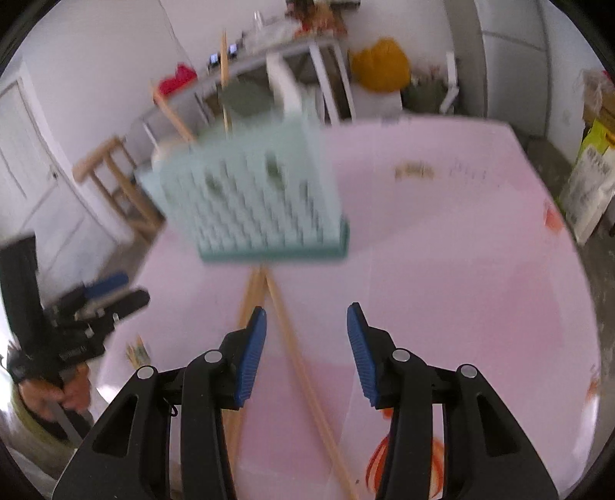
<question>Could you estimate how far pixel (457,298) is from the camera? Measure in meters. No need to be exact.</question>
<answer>Around 0.16 m.</answer>
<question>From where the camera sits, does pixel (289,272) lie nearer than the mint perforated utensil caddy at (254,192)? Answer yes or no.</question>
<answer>no</answer>
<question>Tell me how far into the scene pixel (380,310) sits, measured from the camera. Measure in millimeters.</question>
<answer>182 mm.</answer>
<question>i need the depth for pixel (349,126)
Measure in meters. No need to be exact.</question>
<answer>Somewhere near 0.43 m.</answer>
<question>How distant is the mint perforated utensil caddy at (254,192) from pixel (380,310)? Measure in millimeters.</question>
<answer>I'd say 138 mm.</answer>
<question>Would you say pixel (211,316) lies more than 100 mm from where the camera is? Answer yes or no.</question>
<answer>yes</answer>
